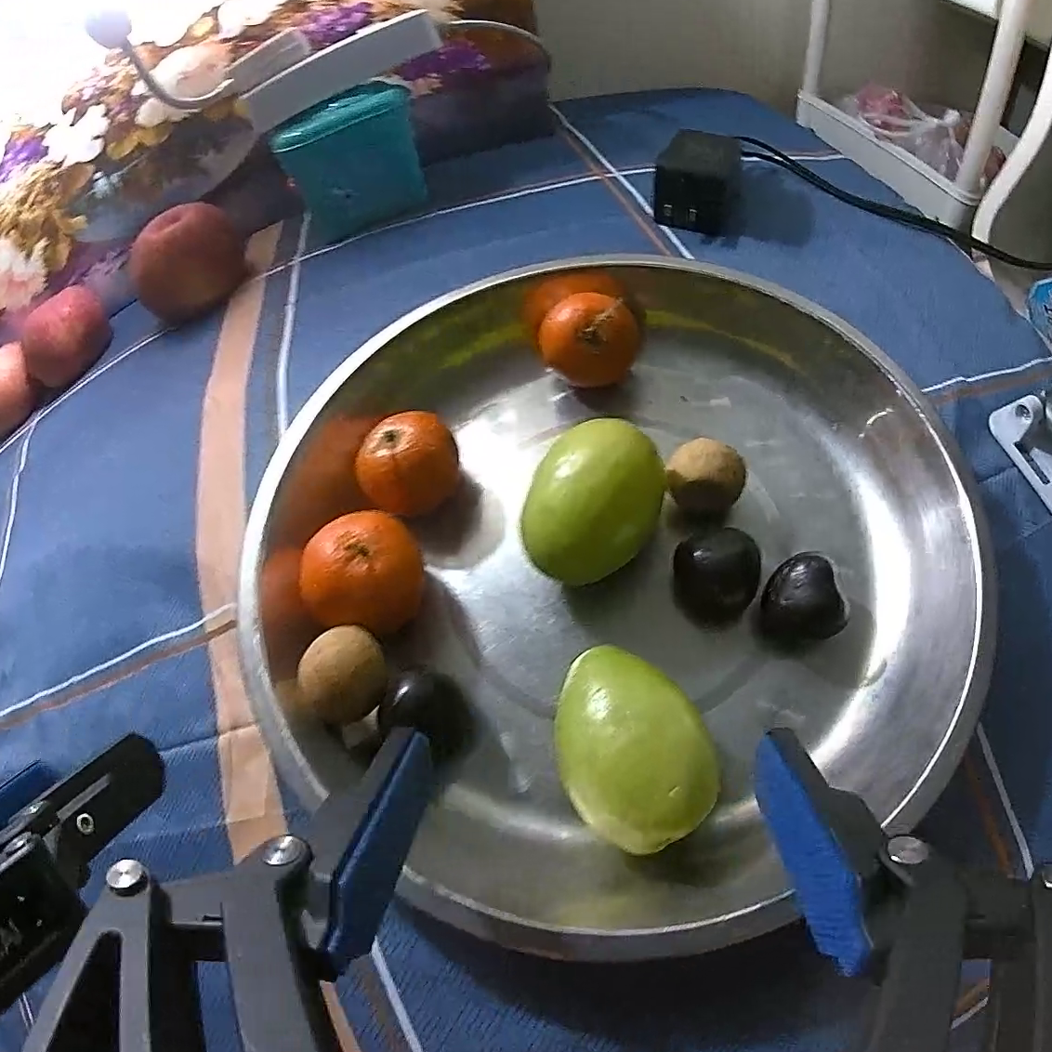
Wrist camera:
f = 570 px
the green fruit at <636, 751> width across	1.5 in
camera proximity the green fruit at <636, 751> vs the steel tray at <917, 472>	the green fruit
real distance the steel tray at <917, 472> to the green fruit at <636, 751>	5.2 in
